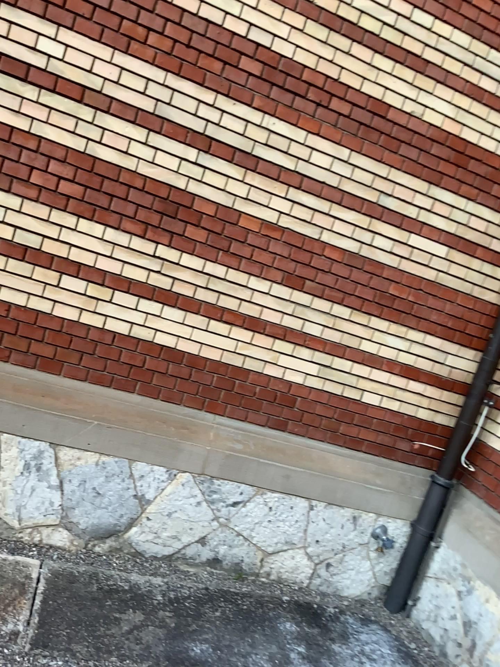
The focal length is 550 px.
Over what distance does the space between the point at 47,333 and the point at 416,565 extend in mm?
2436

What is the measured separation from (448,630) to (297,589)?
0.81 metres

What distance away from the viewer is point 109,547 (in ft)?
9.35

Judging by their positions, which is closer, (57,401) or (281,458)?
(57,401)

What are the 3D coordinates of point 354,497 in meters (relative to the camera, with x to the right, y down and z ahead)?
(0.61, 0.99, 3.19)

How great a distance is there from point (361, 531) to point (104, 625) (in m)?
1.57

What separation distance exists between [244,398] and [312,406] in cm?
41

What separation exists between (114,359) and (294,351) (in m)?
0.97

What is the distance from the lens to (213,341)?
2.92 metres

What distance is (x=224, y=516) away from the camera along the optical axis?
9.84 feet

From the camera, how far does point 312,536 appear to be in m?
3.17

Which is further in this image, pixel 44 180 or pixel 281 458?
pixel 281 458

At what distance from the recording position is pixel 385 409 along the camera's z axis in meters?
3.24

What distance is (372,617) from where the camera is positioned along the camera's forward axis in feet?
10.1

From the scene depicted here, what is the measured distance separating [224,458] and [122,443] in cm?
55

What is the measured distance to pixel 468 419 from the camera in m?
3.15

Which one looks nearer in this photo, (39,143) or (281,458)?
(39,143)

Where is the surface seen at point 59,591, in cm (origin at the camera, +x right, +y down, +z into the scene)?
(-85, 119, 247)

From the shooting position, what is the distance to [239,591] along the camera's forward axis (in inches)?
115

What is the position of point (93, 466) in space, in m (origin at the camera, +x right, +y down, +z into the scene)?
(-0.78, 0.71, 2.77)

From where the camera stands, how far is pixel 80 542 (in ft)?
9.25
